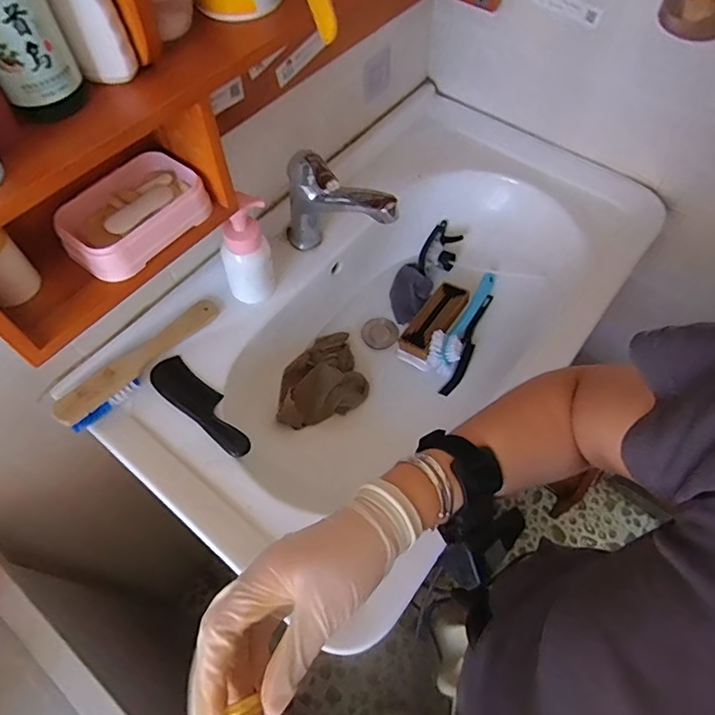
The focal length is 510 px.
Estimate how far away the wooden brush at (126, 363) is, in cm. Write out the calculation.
Edges: (56, 420), (220, 306)
Actual size across the line of sight ~ 25.5 cm
Apparent size = sqrt((220 - 56)**2 + (420 - 306)**2) = 200 px
Depth = focal length * actual size / apparent size = 510 * 25.5 / 200 = 65.0 cm
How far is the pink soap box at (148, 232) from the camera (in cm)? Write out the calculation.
Edges: (69, 256), (194, 170)
Actual size across the line of sight ~ 14.8 cm
Apparent size = sqrt((194 - 69)**2 + (256 - 170)**2) = 152 px
Depth = focal length * actual size / apparent size = 510 * 14.8 / 152 = 49.7 cm
